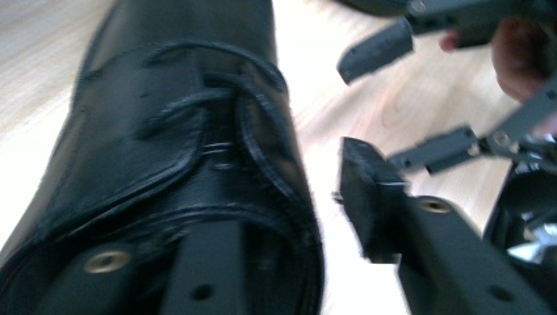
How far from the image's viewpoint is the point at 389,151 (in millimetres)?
220

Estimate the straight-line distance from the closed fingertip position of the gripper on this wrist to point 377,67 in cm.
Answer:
8.7

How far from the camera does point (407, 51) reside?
15.4cm

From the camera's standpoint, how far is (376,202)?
0.076 meters

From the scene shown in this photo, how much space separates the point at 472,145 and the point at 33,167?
204mm

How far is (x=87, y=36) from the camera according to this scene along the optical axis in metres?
0.162

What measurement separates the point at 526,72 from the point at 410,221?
138 millimetres

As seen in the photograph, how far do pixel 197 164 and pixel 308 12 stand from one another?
7.43 inches

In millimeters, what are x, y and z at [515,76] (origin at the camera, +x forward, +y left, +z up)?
(153, -129, 43)

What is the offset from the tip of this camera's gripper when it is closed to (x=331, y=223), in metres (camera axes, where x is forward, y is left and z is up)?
(0.076, -0.025, -0.038)

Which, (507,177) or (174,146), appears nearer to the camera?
(174,146)

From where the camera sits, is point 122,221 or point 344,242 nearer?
point 122,221

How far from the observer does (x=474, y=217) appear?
23.8 centimetres

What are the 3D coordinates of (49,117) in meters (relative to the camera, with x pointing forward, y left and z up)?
(0.146, 0.118, 0.020)

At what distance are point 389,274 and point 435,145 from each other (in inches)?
4.44

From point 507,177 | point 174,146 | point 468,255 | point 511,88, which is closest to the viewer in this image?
point 468,255

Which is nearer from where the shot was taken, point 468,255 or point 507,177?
point 468,255

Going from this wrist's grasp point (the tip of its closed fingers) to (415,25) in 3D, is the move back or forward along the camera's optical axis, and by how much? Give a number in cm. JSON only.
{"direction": "forward", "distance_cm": 3.0}

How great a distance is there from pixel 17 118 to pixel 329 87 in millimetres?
187

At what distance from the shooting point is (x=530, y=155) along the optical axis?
0.117 m

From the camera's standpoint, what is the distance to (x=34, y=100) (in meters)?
0.145

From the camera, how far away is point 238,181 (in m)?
0.086

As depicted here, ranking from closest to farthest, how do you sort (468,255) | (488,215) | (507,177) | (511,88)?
(468,255)
(511,88)
(488,215)
(507,177)

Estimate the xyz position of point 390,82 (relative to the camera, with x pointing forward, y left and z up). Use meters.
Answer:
(0.239, -0.096, 0.063)

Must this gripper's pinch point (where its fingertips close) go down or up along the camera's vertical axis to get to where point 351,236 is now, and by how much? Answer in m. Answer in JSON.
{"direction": "down", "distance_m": 0.048}

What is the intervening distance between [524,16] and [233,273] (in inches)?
6.83

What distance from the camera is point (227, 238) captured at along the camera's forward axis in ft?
0.203
